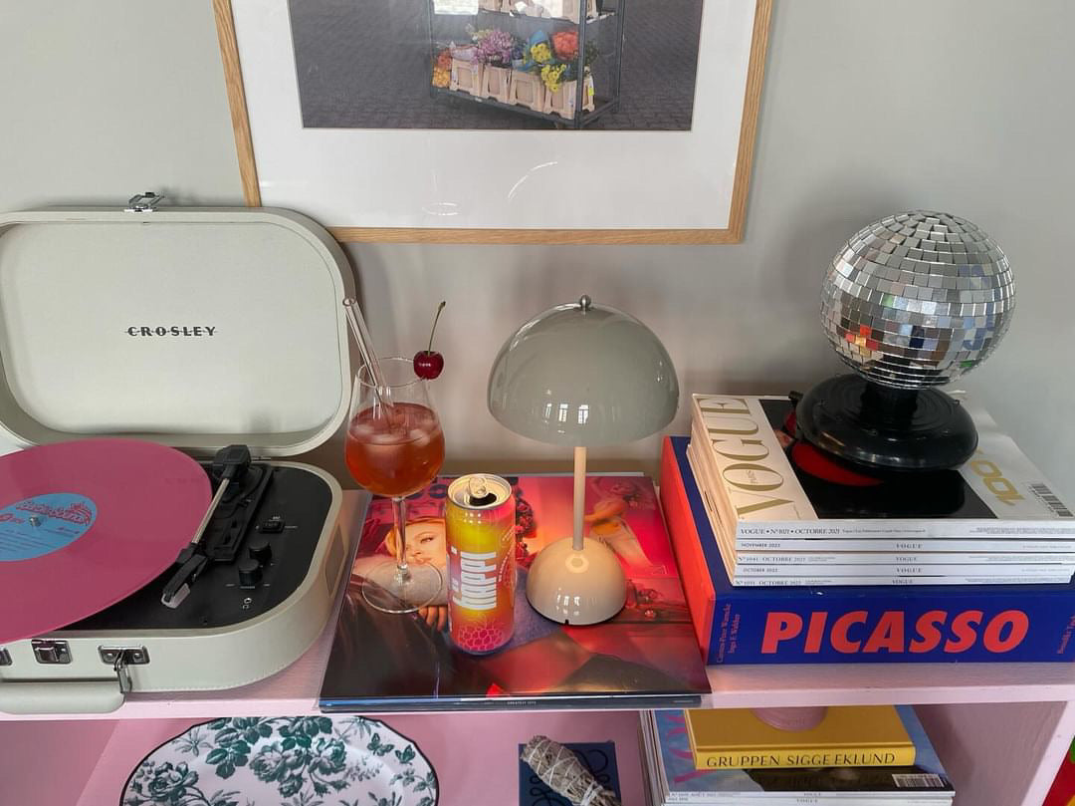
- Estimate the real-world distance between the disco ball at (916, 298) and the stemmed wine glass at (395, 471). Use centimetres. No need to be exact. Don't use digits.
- forty-seven centimetres
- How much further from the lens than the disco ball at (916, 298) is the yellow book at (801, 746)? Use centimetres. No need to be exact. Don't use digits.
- sixteen centimetres
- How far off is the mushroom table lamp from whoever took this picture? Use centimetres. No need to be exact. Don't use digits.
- ninety-eight centimetres
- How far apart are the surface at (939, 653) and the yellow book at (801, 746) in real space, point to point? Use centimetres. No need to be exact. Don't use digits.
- eighteen centimetres
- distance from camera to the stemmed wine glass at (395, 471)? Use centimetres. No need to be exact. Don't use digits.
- one hundred eight centimetres
